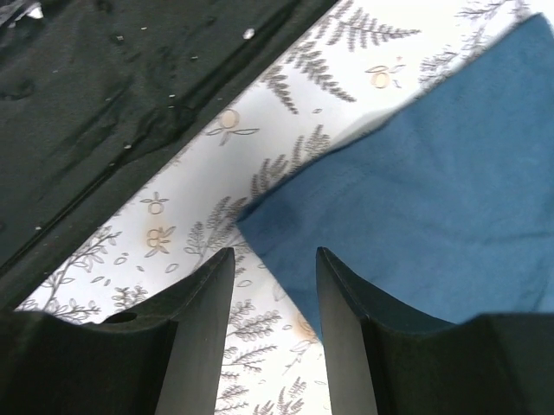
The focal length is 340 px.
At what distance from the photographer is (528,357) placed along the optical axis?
0.03 meters

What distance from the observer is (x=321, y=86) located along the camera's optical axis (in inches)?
6.07

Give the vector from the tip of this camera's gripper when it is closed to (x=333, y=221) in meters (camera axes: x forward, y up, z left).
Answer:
(0.024, 0.014, -0.030)

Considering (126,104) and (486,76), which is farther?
(486,76)

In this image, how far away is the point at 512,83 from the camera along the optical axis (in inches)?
6.72

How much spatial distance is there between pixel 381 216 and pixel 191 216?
0.10m

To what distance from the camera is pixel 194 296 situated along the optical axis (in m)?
0.09

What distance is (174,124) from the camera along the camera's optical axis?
0.489 ft

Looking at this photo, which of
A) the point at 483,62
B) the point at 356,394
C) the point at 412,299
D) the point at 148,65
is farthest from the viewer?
the point at 412,299

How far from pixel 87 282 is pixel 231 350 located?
0.08 m

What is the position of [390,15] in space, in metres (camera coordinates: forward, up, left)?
(0.151, 0.088, -0.051)

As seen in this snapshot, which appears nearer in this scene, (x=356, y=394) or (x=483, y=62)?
(x=356, y=394)

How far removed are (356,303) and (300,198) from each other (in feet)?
0.28

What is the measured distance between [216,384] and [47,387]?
8.5 cm

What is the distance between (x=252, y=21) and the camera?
0.465ft

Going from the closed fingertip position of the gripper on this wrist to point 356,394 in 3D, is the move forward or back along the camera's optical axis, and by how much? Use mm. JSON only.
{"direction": "back", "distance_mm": 75}

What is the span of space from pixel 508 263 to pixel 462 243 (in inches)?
1.43

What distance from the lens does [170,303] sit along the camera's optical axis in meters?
0.09

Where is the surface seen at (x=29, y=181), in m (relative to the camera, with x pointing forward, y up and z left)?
(0.144, 0.013, 0.106)

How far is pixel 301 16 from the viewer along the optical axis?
0.477 ft

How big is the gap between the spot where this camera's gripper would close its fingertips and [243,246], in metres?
0.03

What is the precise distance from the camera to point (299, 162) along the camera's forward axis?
0.16 meters

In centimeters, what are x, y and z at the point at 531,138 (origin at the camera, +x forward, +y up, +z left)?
(18.2, 3.9, -13.8)

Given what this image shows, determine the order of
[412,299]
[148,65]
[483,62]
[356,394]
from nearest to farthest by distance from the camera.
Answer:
[356,394] → [148,65] → [483,62] → [412,299]

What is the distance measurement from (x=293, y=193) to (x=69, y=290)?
0.12 meters

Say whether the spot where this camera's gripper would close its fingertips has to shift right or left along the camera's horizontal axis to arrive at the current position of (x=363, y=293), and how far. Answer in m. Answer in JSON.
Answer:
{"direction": "right", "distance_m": 0.025}

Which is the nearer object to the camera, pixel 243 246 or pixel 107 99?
pixel 107 99
